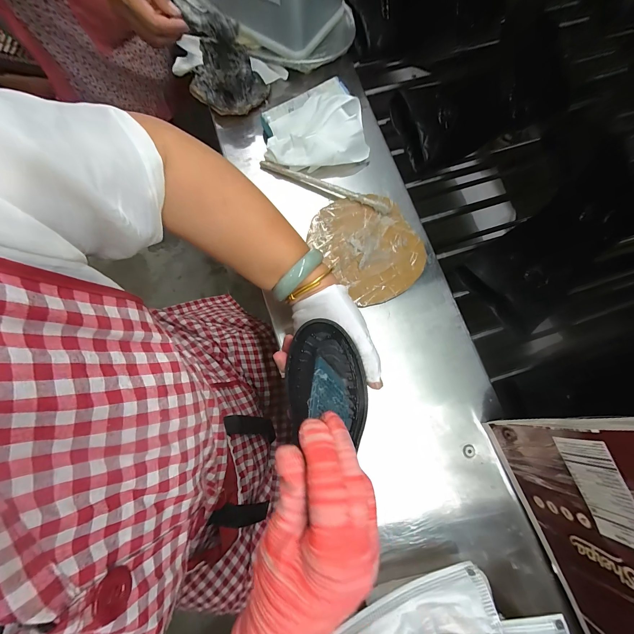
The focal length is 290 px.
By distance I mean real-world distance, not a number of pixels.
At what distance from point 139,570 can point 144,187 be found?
10.48 inches

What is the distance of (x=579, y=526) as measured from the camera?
0.265 m

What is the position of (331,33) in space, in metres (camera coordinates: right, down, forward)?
(0.024, -0.467, 0.475)

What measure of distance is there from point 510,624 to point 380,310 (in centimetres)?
33.1

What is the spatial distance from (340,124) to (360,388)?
14.46 inches

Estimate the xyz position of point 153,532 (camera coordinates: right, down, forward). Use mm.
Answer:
(-112, 148, 198)

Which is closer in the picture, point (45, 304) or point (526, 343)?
point (45, 304)

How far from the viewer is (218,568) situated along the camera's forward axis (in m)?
0.419

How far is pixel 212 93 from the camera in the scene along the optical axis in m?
0.430

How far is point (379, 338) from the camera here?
1.211 ft

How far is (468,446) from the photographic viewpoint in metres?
0.351

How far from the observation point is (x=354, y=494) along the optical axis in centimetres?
17.6

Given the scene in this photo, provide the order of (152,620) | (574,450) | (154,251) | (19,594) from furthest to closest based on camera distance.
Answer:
(154,251) > (574,450) > (152,620) > (19,594)

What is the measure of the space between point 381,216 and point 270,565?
39.1 centimetres

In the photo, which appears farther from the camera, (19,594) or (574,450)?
(574,450)

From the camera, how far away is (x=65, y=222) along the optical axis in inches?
7.22

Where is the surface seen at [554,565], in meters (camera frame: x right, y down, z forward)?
(0.256, 0.268, 0.312)

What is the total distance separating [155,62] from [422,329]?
876mm

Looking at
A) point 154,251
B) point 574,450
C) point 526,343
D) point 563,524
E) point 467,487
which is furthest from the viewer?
point 154,251

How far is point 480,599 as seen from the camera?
274 mm

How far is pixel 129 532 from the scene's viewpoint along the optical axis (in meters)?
0.184

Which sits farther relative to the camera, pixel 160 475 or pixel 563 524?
pixel 563 524

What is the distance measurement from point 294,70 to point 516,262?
44.4 centimetres
